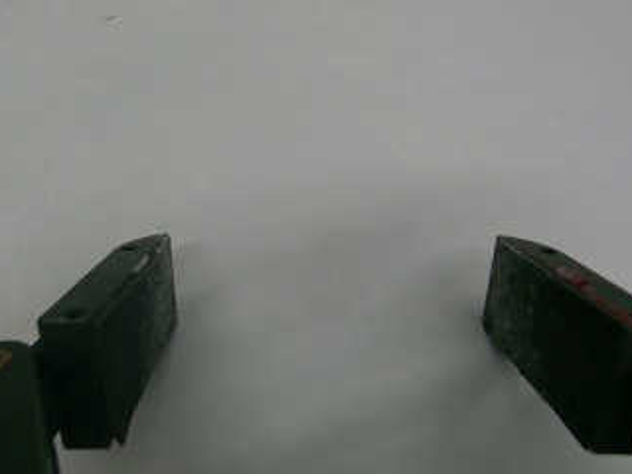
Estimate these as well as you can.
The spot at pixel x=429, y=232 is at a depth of 4.8in.
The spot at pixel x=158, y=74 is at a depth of 5.9in.
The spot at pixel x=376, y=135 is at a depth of 5.5in.
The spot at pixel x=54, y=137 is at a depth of 5.3in.
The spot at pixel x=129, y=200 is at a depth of 4.9in.
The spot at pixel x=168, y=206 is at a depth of 4.9in.
